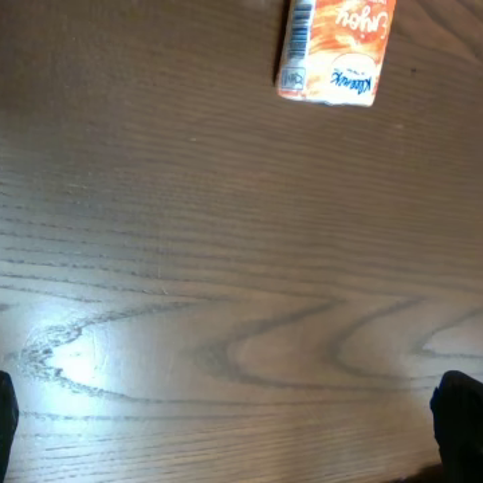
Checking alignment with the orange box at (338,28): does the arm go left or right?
Right.
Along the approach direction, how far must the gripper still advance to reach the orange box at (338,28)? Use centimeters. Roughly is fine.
Around 18 centimeters.
